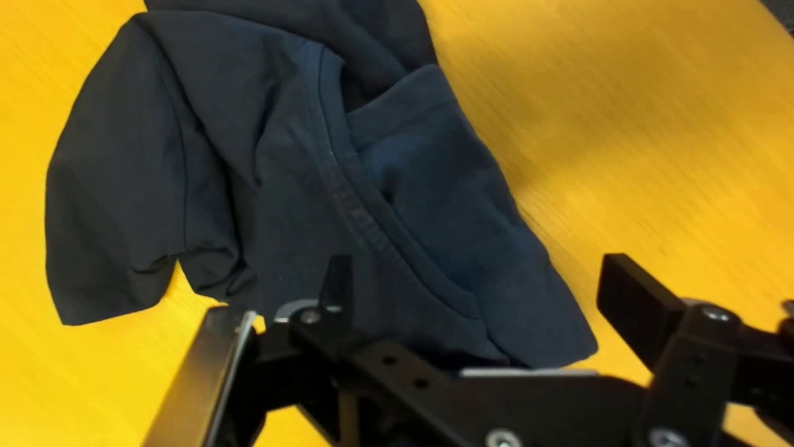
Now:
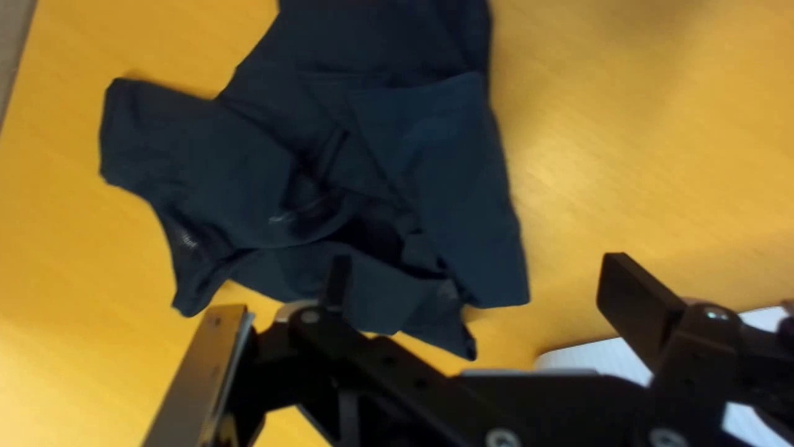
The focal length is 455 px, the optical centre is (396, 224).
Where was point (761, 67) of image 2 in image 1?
[630, 193]
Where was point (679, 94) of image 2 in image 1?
[542, 202]
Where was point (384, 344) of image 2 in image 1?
on the gripper
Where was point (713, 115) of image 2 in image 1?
[574, 233]
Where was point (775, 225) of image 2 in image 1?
[621, 368]
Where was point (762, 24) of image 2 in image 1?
[637, 146]
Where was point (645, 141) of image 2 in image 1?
hidden
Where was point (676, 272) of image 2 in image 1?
hidden
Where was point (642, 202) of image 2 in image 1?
hidden
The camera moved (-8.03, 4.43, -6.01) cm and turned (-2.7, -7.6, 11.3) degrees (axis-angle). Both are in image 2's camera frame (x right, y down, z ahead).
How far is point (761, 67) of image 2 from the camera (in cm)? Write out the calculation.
In image 1: (630, 193)
Lens distortion: small
With the camera's turn undone = (630, 193) rotated by (2.7, 7.6, -11.3) degrees = (700, 112)
Parallax in x = 700 - 761 = -61 px
Pixels from centre = 700 - 396 = 304 px
Depth = (focal length * move right - pixels from centre * move ahead) / parallax = (455 * (-8.03) - 304 * (-6.01)) / (-61) = (-3653.65 - (-1827.04)) / (-61) = -1826.61 / (-61) = 29.9 cm
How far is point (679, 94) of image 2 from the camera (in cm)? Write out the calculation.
In image 1: (542, 202)
Lens distortion: small
With the camera's turn undone = (542, 202) rotated by (2.7, 7.6, -11.3) degrees = (603, 143)
Parallax in x = 603 - 679 = -76 px
Pixels from centre = 603 - 396 = 207 px
Depth = (focal length * move right - pixels from centre * move ahead) / parallax = (455 * (-8.03) - 207 * (-6.01)) / (-76) = (-3653.65 - (-1244.07)) / (-76) = -2409.58 / (-76) = 31.7 cm
